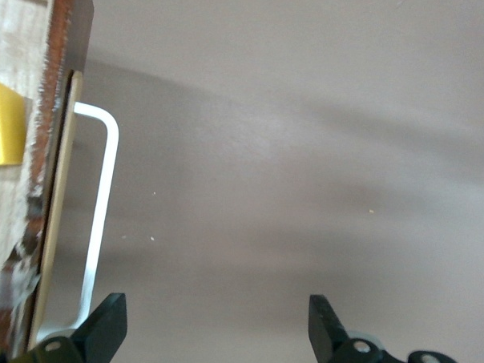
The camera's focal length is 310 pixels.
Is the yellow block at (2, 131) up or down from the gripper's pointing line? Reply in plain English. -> In the gripper frame, the vertical direction toward the yellow block at (2, 131) is up.
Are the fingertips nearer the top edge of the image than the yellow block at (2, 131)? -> No.
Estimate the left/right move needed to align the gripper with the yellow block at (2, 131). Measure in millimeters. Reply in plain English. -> The horizontal offset in the image from the tool tip to the yellow block at (2, 131) is 129 millimeters to the left.
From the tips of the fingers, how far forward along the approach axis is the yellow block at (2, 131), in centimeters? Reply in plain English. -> Along the gripper's pointing direction, the yellow block at (2, 131) lies ahead of the fingertips by 3 centimeters.
